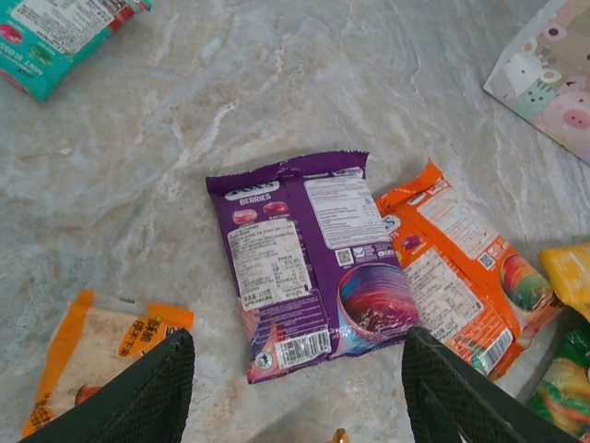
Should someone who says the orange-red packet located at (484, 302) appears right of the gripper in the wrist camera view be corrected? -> No
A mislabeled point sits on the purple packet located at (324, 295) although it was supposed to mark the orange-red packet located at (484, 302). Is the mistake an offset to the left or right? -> Left
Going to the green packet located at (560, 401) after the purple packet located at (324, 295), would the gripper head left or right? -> Right
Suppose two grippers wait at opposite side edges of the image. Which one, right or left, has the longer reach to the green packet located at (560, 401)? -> Left
